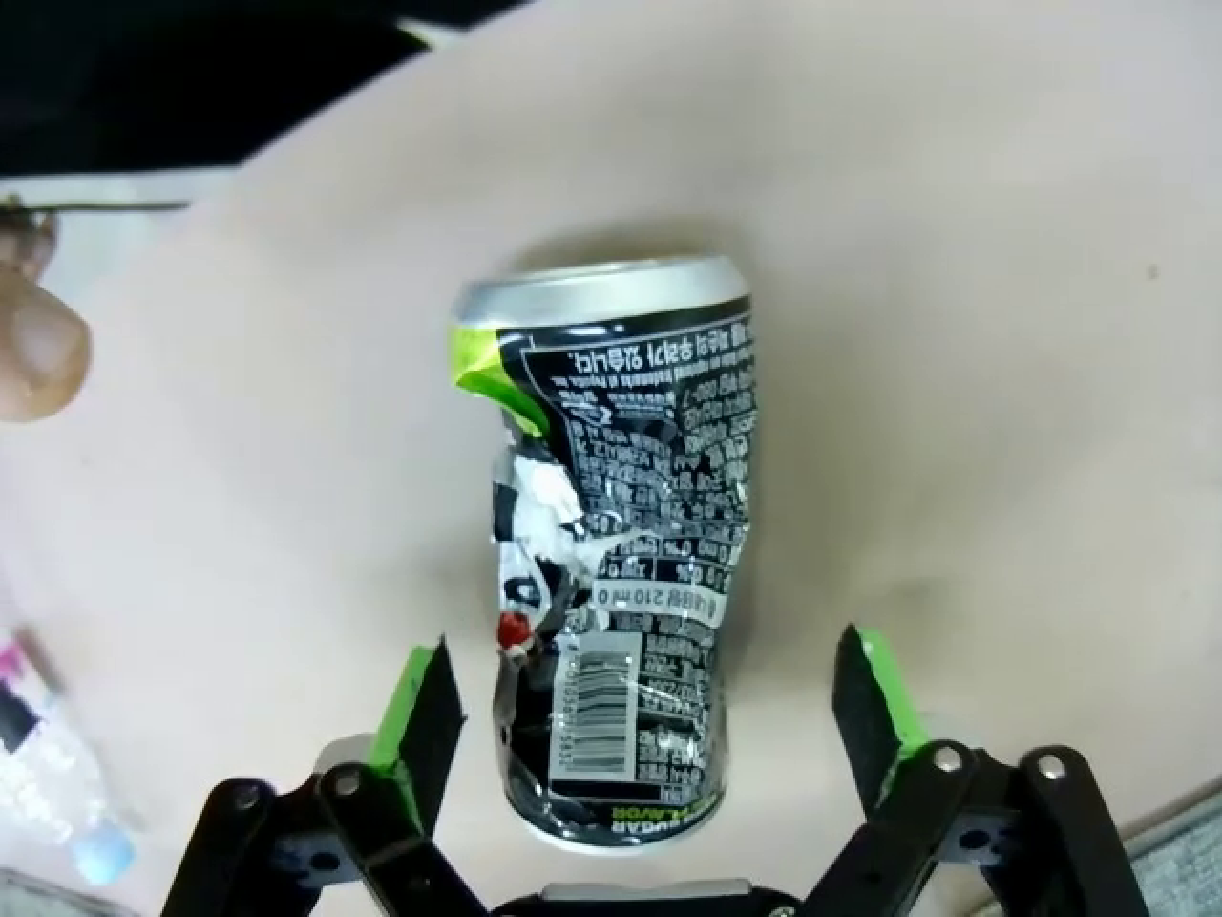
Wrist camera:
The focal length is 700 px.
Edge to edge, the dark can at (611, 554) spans 4 centimeters.
